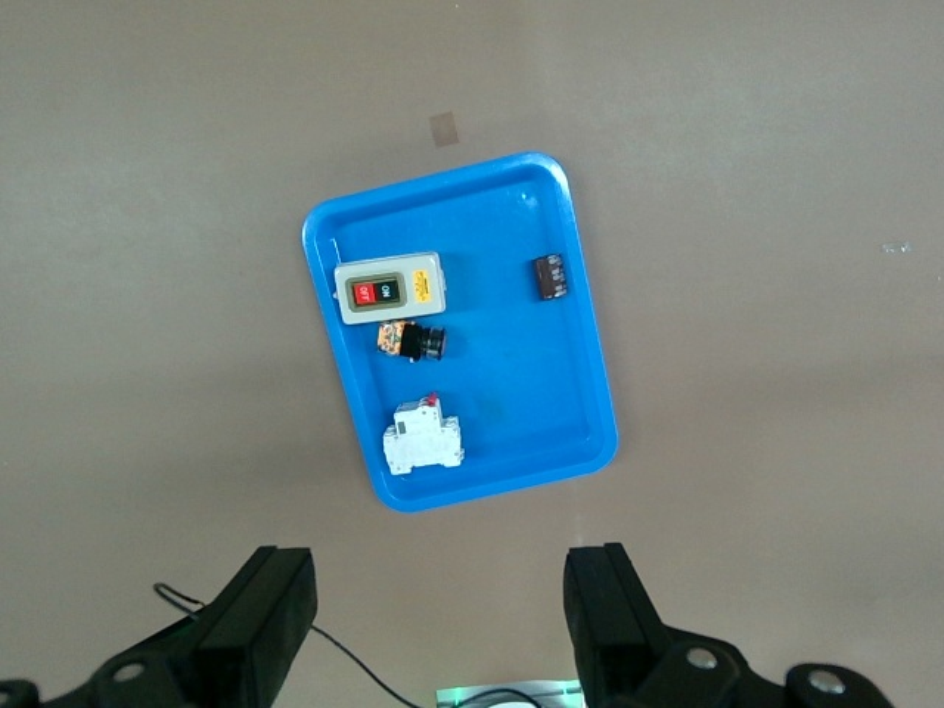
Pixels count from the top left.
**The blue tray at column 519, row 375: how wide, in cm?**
Around 26.3cm, I'd say.

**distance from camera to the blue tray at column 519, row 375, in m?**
Roughly 0.613m.

